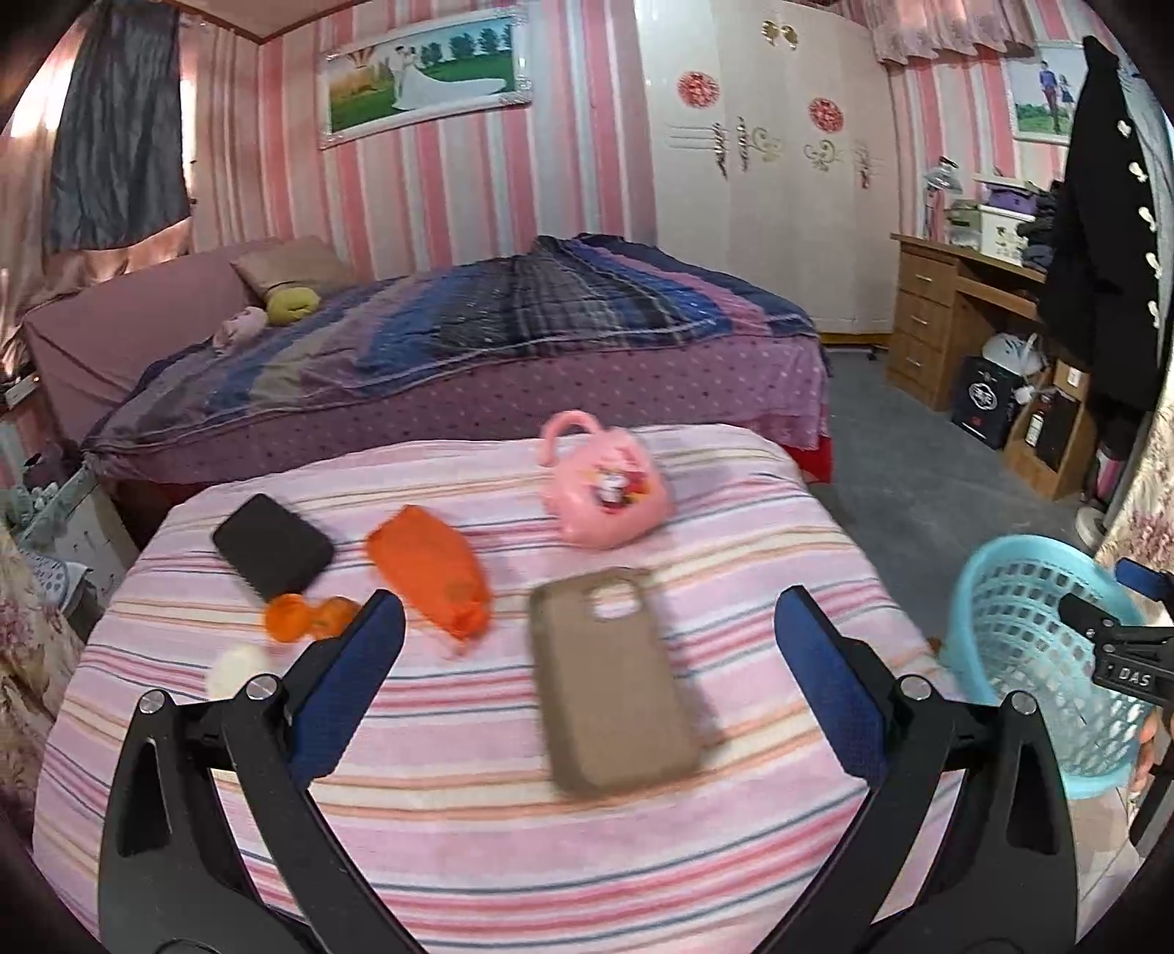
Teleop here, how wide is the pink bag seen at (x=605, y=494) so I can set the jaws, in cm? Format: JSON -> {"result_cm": 7.9}
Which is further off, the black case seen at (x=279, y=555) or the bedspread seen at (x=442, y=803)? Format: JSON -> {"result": "black case"}
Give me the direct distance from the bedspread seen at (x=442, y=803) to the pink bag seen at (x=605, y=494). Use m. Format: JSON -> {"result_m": 0.210}
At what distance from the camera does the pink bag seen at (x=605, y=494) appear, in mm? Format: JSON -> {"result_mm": 294}
